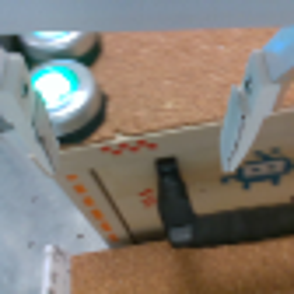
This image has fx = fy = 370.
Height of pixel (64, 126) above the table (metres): 0.02
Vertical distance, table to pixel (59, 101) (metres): 0.04
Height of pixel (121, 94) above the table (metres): 0.00
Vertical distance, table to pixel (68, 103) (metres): 0.03
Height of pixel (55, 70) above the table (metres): 0.04
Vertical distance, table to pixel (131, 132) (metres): 0.00
